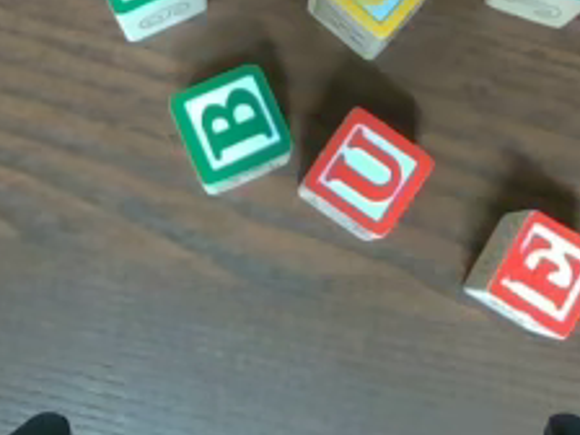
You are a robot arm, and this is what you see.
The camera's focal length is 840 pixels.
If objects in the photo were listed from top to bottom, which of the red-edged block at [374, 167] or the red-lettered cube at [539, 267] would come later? the red-lettered cube
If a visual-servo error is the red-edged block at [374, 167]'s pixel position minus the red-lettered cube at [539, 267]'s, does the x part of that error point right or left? left
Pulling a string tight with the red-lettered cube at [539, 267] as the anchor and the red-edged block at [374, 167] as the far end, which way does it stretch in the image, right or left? left
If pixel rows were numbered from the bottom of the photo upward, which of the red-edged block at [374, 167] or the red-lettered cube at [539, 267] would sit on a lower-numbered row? the red-lettered cube
